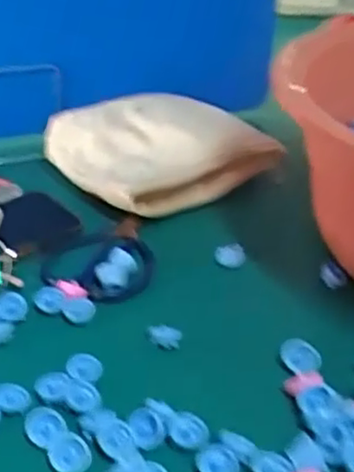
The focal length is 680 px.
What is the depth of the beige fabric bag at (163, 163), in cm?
61.0
